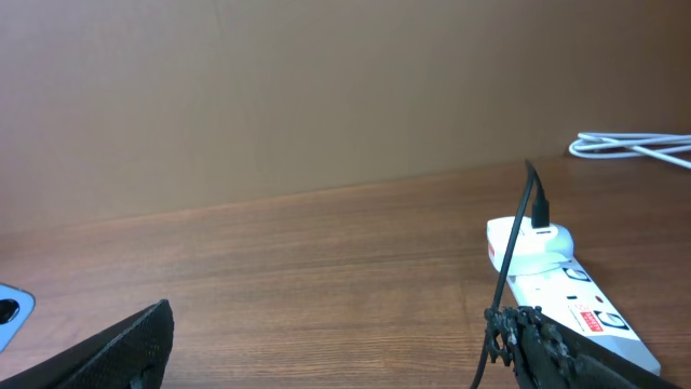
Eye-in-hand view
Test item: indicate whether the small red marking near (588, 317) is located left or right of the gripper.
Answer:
right
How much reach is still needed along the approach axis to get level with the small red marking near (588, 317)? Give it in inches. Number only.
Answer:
5.1
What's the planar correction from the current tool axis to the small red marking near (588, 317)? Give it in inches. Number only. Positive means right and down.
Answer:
7.4, 4.9
